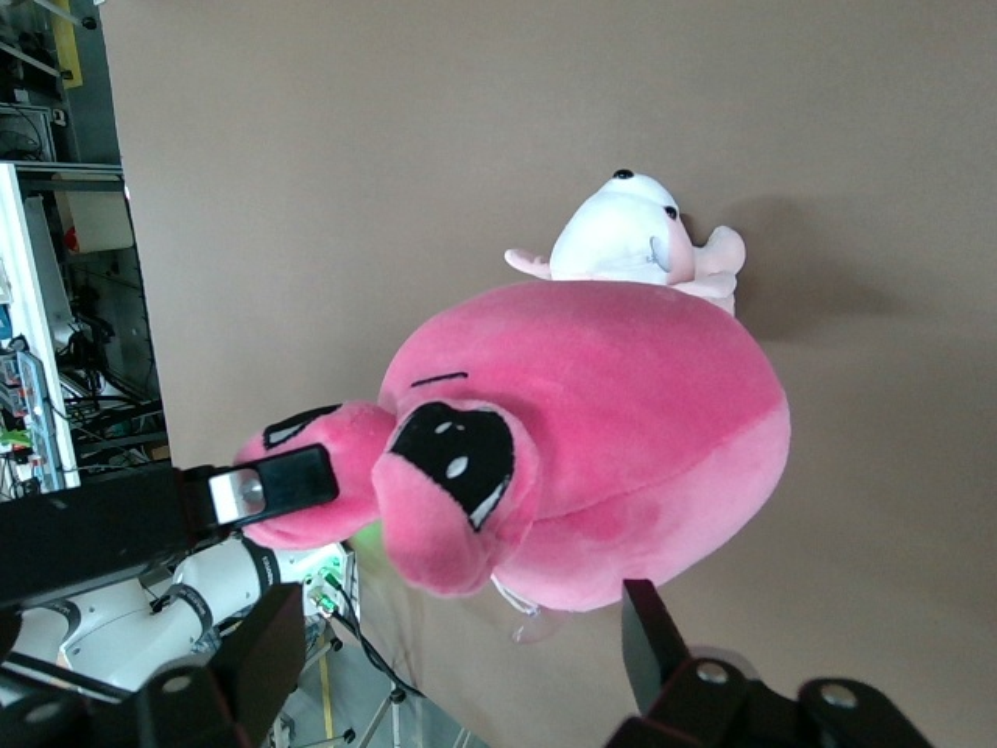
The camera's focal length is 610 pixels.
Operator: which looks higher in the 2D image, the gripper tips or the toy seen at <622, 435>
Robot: The toy seen at <622, 435> is higher in the 2D image.
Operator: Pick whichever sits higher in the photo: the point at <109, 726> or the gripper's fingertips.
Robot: In the photo, the gripper's fingertips appear higher than the point at <109, 726>.
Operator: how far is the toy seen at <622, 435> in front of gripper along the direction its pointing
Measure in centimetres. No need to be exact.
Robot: 2 cm from the fingertips.
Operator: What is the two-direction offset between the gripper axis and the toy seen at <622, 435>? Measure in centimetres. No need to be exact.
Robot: Move the gripper 5 cm right and 4 cm up.
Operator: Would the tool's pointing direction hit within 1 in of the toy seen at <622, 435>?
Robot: No
